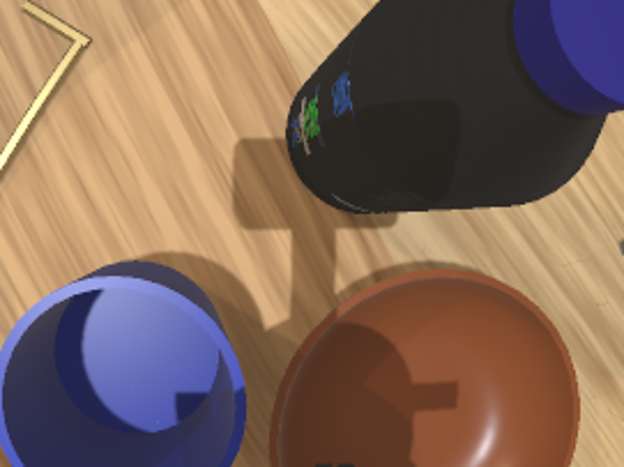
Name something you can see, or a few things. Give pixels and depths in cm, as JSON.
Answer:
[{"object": "mug", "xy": [116, 401], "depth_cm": 24.6}, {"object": "bottle", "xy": [473, 77], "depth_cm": 12.6}, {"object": "hex key", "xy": [35, 106], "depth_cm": 23.9}, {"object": "bowl", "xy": [434, 415], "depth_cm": 26.9}]

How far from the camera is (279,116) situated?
26.1 centimetres

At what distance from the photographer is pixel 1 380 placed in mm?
164

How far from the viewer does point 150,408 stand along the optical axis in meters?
0.249

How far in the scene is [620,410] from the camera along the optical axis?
0.292 m

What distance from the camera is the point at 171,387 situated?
0.250 metres
